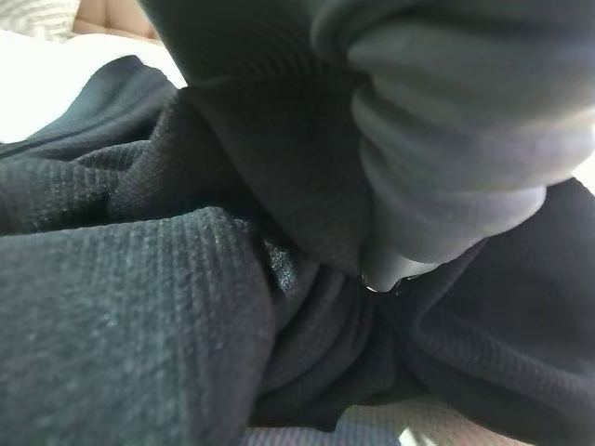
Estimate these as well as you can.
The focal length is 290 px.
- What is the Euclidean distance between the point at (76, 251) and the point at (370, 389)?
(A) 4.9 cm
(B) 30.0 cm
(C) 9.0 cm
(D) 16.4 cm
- (C)
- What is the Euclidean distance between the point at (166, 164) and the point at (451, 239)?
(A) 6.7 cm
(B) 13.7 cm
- (A)
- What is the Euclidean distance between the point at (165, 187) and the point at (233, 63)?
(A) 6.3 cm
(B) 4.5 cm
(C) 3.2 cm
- (C)
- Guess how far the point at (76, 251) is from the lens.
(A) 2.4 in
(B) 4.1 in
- (A)
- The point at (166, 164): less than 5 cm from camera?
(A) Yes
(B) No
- (B)
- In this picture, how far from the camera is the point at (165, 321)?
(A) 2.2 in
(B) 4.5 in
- (A)
